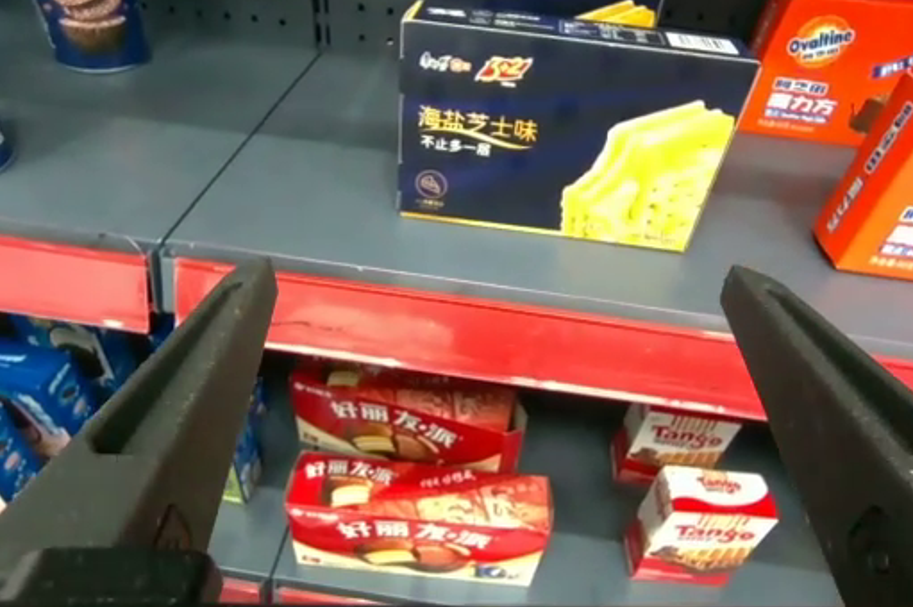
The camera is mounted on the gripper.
Determine whether the navy box @ (569, 116) is wider than 20 cm. (yes/no)
no
Guess how far the can @ (93, 31) is from the lens. Measure in cm. Answer in a sentence.
By my estimate, the can @ (93, 31) is 42.2 cm from the camera.
Determine the length of the navy box @ (569, 116). Measure in cm. Answer in a sentence.
The actual length of the navy box @ (569, 116) is close to 17.2 cm.
For this image, determine the depth of the navy box @ (569, 116). Measure in cm. Answer in a sentence.
The camera's distance to the navy box @ (569, 116) comes out to 30.1 cm.
